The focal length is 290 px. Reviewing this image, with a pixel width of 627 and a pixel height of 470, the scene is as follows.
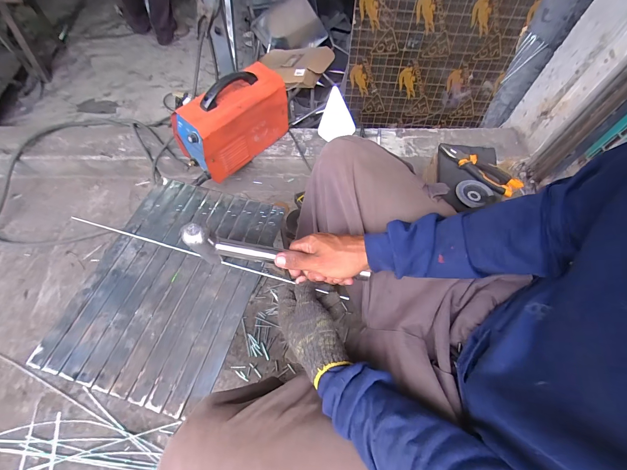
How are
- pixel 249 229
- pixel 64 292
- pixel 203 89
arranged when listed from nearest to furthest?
pixel 249 229 < pixel 64 292 < pixel 203 89

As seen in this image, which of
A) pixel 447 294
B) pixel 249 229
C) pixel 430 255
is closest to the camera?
pixel 430 255

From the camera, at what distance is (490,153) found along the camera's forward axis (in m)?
0.70

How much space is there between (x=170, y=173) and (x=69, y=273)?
0.42 meters

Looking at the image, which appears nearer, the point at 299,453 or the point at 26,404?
the point at 299,453

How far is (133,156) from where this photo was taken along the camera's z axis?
947 mm

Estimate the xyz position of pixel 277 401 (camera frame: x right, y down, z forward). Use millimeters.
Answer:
(-40, 184, 320)

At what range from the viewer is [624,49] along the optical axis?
0.71m

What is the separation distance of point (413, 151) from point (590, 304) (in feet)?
2.82

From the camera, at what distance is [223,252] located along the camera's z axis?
1.384 ft

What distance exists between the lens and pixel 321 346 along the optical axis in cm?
35.1

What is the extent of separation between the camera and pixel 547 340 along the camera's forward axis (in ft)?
0.93

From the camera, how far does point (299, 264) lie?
39.3 cm

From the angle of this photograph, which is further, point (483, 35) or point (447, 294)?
point (483, 35)

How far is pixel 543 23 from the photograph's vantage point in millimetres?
900

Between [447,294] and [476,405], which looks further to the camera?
[447,294]

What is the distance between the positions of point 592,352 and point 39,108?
218.0 cm

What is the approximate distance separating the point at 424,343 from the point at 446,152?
1.677 ft

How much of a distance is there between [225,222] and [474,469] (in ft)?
1.47

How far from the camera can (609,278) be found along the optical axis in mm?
219

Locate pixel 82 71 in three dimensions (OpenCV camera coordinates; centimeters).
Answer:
(-136.9, -96.8, 171.2)

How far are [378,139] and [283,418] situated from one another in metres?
0.93

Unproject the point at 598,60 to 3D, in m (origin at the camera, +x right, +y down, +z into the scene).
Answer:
(0.761, -0.465, 0.772)
